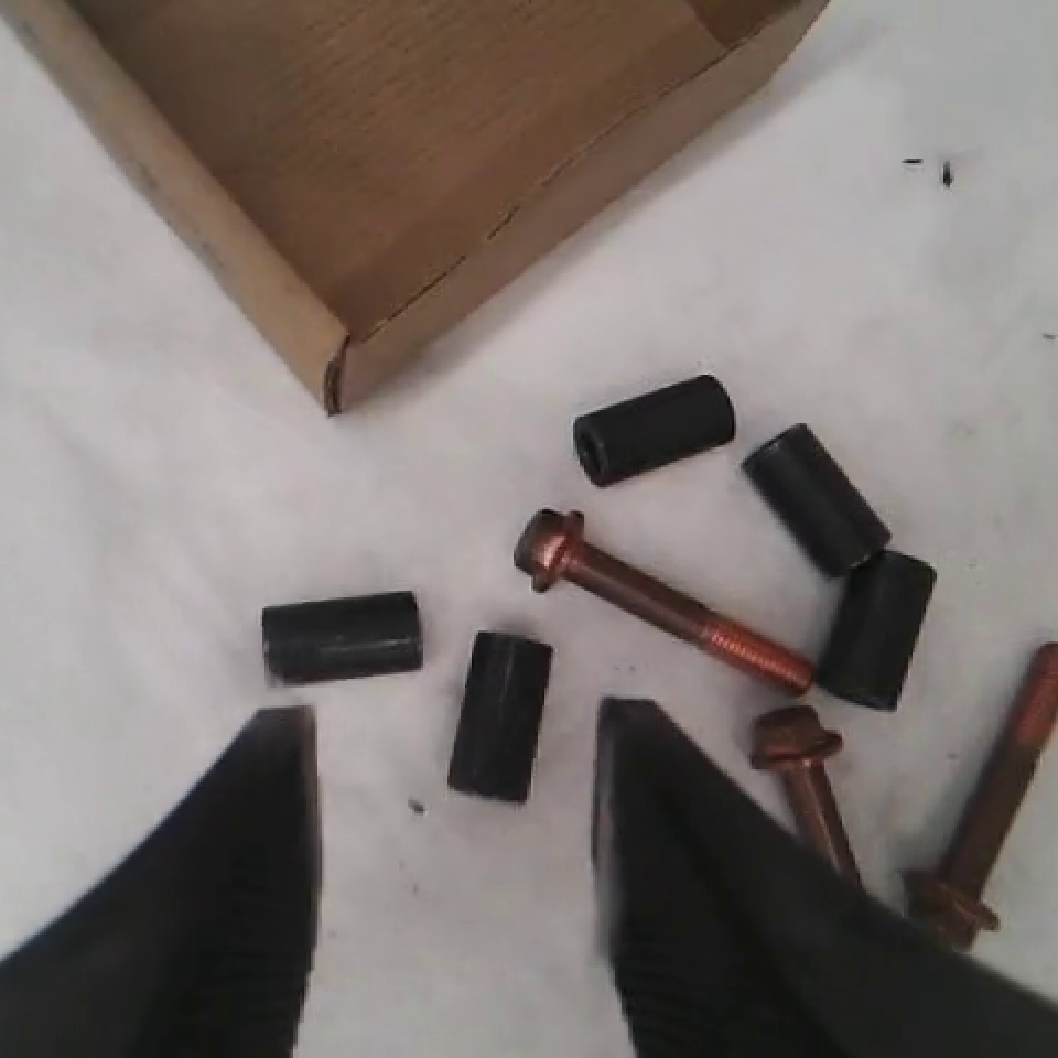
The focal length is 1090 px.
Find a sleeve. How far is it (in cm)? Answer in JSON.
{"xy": [501, 717], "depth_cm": 23.4}
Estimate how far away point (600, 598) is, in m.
0.246
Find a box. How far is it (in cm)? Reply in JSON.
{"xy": [400, 133], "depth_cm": 26.3}
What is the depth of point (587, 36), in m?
0.274
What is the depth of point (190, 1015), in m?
0.065
